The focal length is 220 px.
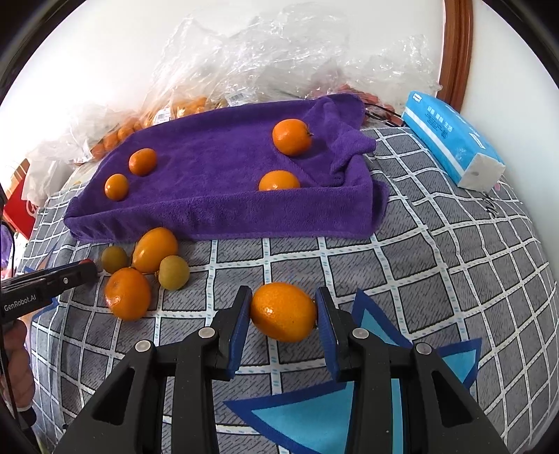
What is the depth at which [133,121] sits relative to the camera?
13.71 inches

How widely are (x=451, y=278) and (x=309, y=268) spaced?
0.10 meters

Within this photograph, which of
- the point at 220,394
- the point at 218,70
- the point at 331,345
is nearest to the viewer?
the point at 331,345

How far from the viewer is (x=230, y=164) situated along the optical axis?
0.22 m

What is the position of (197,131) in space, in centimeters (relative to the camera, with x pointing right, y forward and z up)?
(-13.0, 28.0, 16.2)

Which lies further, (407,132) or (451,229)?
(407,132)

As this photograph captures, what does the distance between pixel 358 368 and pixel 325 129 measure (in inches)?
9.49

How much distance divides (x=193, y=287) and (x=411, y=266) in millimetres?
157

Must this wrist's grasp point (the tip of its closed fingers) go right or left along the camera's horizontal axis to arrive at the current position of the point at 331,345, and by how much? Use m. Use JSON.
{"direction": "right", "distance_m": 0.018}

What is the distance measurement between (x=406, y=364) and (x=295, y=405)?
0.07 m

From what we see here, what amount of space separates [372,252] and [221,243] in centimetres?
11.6

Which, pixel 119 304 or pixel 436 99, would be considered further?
pixel 436 99

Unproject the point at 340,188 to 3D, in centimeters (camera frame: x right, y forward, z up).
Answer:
(3.9, 14.4, 3.5)

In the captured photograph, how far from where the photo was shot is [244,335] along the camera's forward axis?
9.1cm

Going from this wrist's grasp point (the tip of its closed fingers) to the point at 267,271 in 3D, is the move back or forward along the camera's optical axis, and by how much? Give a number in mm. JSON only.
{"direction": "forward", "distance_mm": 21}

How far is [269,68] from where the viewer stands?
0.826ft

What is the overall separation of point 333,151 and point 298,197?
0.318ft

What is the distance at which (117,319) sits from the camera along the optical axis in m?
0.13

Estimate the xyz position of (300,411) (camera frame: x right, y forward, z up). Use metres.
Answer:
(0.009, 0.088, -0.093)

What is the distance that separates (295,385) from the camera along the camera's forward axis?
101 mm

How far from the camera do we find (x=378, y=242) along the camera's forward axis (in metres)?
0.15

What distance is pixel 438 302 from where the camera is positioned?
0.376 ft

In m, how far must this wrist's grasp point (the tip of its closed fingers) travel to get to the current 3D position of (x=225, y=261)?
0.06

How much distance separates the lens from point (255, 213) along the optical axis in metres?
0.15

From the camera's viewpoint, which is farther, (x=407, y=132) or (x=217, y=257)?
(x=407, y=132)

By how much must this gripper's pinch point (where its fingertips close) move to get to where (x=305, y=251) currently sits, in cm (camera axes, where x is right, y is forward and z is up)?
(1.5, 2.7, 2.7)

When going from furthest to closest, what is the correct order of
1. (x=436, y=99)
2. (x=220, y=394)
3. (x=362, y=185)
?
1. (x=436, y=99)
2. (x=362, y=185)
3. (x=220, y=394)
